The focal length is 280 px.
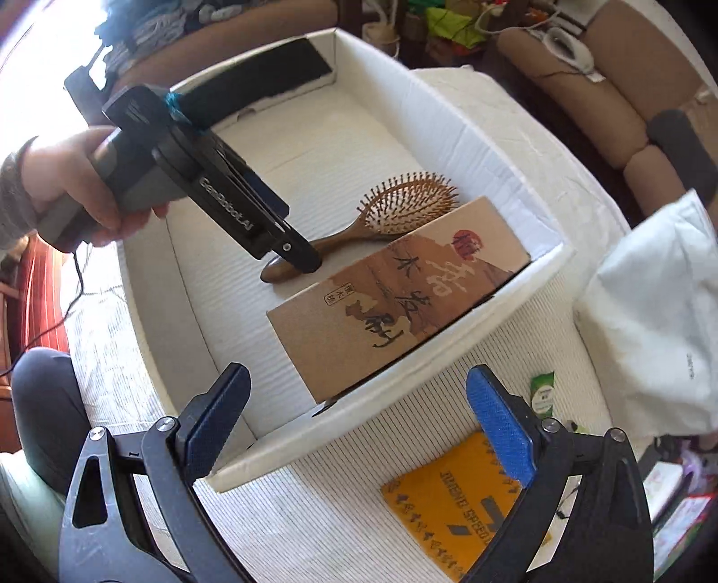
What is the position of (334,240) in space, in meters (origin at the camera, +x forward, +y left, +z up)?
(0.273, 0.022, 0.048)

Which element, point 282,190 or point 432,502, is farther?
point 282,190

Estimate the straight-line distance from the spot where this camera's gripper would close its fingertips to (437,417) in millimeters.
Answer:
171

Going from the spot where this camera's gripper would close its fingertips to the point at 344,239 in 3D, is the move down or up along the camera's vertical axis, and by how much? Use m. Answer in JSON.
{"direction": "up", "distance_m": 0.085}

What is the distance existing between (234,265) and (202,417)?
22.1cm

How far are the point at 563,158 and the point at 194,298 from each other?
59.3 centimetres

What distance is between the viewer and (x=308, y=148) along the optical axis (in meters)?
0.317

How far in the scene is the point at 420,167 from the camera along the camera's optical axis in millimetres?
319

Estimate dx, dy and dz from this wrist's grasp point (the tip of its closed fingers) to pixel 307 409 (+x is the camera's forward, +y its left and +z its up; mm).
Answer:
(111, 47, -77)

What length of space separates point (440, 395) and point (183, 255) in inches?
12.40

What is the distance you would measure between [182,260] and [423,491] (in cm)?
35.7

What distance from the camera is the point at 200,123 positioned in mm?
127

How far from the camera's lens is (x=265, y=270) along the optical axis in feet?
0.860

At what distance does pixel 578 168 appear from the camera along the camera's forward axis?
34.2 cm

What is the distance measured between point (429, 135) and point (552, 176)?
23.4 centimetres

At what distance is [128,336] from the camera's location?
25.1 centimetres

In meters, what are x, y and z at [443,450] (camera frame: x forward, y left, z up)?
(0.239, -0.089, -0.166)

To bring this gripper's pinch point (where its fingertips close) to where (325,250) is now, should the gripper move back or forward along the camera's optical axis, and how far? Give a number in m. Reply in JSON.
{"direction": "forward", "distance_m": 0.145}

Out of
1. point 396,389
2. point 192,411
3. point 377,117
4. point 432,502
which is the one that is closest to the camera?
point 192,411

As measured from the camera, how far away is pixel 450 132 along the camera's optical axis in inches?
9.80

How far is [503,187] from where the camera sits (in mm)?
229

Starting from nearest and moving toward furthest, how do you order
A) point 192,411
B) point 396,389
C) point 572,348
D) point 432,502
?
point 192,411, point 396,389, point 432,502, point 572,348

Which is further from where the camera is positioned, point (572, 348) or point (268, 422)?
point (572, 348)

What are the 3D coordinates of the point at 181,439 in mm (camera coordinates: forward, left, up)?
(65, 55, -47)

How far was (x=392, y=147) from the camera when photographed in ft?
1.061

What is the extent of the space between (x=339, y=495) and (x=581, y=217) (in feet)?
1.639

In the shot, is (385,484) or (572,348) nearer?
(385,484)
